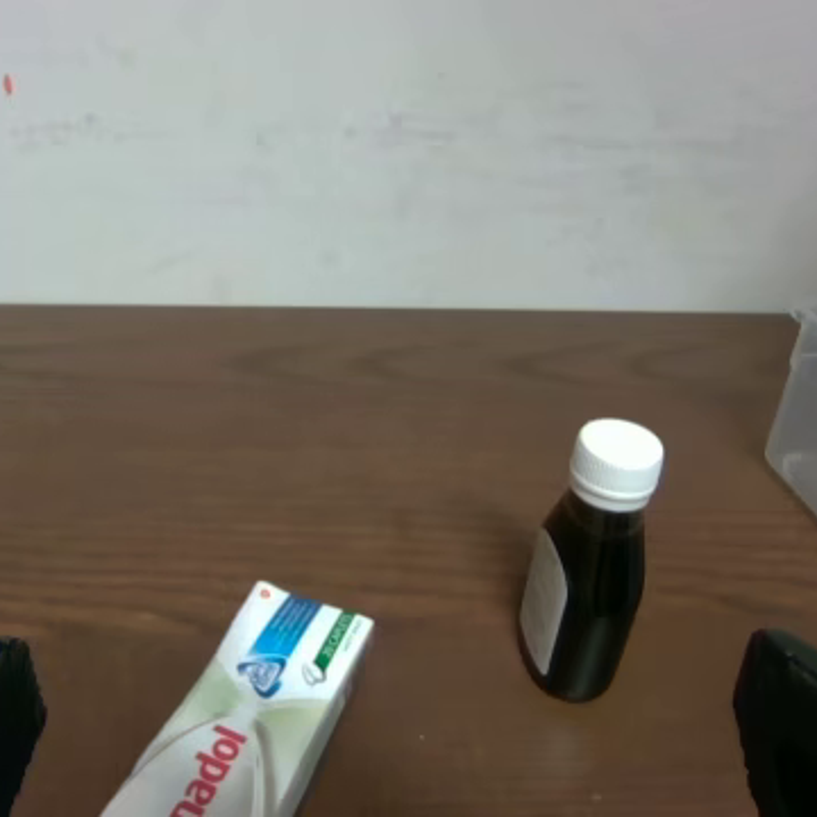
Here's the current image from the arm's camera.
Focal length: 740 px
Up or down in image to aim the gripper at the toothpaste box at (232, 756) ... down
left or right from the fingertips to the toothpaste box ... left
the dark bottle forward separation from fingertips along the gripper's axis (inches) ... 5.6
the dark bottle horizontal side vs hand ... right
